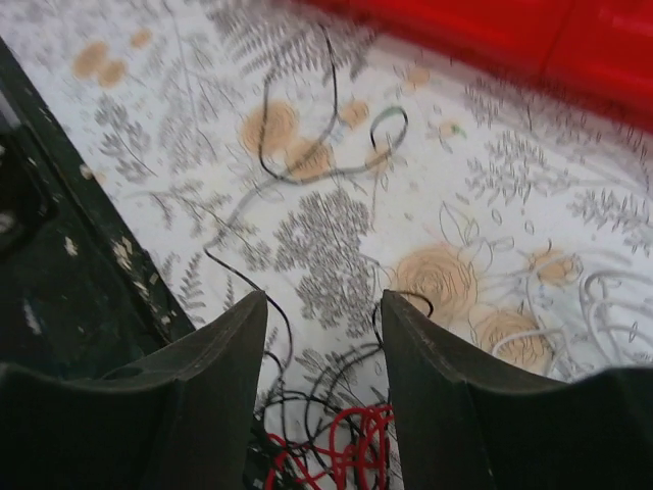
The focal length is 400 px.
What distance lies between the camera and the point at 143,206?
10.73 inches

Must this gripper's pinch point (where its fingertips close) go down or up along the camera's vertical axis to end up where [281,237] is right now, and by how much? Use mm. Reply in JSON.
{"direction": "up", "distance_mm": 26}

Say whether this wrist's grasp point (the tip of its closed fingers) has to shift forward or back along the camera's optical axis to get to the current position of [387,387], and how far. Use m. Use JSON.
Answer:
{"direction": "forward", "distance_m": 0.037}

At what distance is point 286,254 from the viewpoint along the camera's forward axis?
0.740ft

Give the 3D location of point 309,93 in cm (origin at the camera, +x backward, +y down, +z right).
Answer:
(-25.8, -10.1, -1.1)

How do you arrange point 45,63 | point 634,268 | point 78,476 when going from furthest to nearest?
1. point 45,63
2. point 634,268
3. point 78,476

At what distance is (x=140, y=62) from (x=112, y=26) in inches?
2.75

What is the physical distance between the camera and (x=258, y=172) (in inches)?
9.86

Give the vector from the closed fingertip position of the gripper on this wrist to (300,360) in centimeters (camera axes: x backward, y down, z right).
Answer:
(-5.4, 3.7, -1.2)

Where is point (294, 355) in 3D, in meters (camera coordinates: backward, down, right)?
(-0.205, 0.054, -0.017)

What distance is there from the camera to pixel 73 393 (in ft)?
0.14

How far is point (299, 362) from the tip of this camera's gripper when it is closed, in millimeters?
67

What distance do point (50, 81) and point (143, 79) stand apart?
0.378 feet

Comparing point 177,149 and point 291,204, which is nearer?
point 291,204

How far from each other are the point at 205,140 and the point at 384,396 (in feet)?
0.66

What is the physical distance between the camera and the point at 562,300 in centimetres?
17.4

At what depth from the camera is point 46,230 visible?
303mm

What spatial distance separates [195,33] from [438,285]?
0.28 metres

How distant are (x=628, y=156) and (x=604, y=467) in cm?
19.9

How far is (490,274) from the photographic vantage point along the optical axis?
18.8 cm

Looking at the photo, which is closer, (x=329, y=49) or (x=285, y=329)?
(x=285, y=329)

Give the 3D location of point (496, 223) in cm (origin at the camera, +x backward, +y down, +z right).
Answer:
(-19.4, -1.3, 8.2)

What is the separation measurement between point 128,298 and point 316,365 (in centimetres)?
14.0

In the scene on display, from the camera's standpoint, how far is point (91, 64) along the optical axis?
0.35 meters

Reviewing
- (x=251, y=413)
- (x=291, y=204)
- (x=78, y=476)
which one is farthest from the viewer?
(x=291, y=204)

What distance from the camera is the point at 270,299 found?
21.9cm
